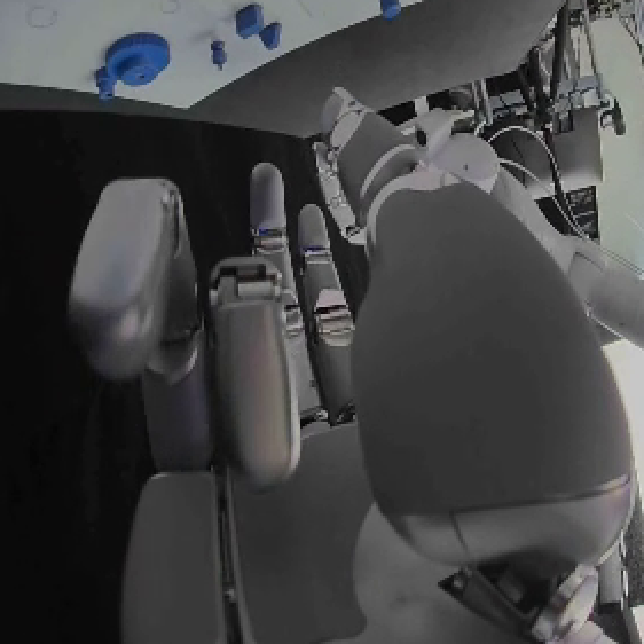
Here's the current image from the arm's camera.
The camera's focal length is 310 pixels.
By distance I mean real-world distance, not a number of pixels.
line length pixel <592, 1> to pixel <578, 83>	1.57 m.
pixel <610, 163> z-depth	1.87 m.
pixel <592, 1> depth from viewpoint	1.23 m.
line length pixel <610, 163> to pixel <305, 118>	3.15 m.
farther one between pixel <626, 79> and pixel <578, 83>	Pixel <626, 79>.
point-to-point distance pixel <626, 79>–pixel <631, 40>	0.33 m.
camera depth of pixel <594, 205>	2.07 m.
